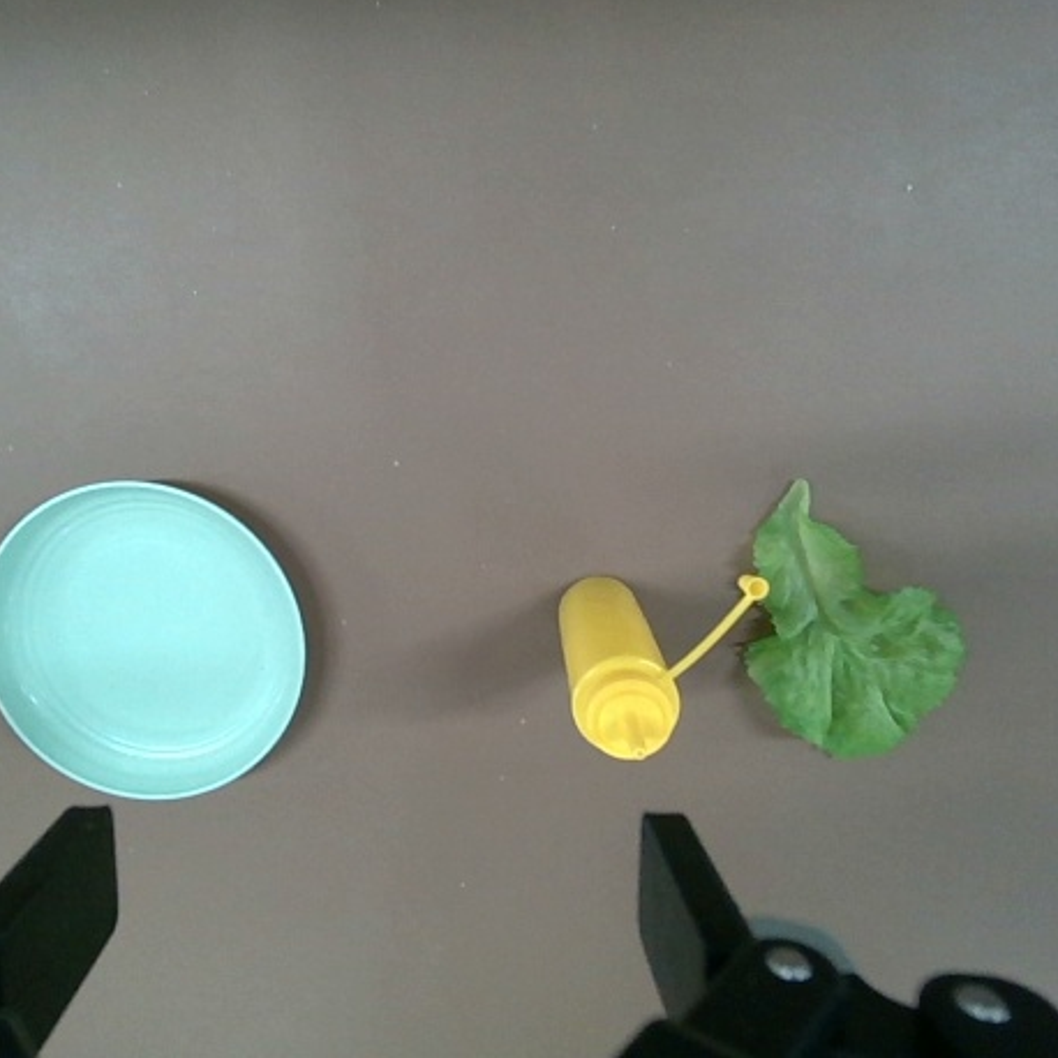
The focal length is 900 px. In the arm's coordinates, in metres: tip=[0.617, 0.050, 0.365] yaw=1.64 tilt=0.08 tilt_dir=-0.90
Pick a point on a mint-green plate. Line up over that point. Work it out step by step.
Mint-green plate: pixel (139, 620)
Spot straight below the gripper: (462, 507)
Offset right in the picture ~ -0.198 m
Offset up in the picture ~ -0.068 m
Picture right, in the arm's axes = (cos(yaw), sin(yaw)) = (cos(1.64), sin(1.64)) = (-0.069, 0.998)
Picture up, in the arm's axes = (-sin(yaw), cos(yaw)) = (-0.998, -0.069)
Move = offset right * picture right + offset up * picture up = -0.198 * (-0.069, 0.998) + (-0.068) * (-0.998, -0.069) = (0.082, -0.193) m
Goal = tip + move = (0.617, 0.050) + (0.082, -0.193) = (0.699, -0.143) m
Distance to move = sqrt(0.082**2 + (-0.193)**2) = 0.210 m
Already lined up (within 0.02 m)? 0.210 >= 0.02, so no
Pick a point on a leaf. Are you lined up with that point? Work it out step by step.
Leaf: pixel (858, 664)
Spot straight below the gripper: (462, 507)
Offset right in the picture ~ 0.230 m
Offset up in the picture ~ -0.093 m
Picture right, in the arm's axes = (cos(yaw), sin(yaw)) = (cos(1.64), sin(1.64)) = (-0.069, 0.998)
Picture up, in the arm's axes = (-sin(yaw), cos(yaw)) = (-0.998, -0.069)
Move = offset right * picture right + offset up * picture up = 0.230 * (-0.069, 0.998) + (-0.093) * (-0.998, -0.069) = (0.077, 0.236) m
Goal = tip + move = (0.617, 0.050) + (0.077, 0.236) = (0.694, 0.286) m
Distance to move = sqrt(0.077**2 + 0.236**2) = 0.248 m
Lined up (within 0.02 m)? 0.248 >= 0.02, so no
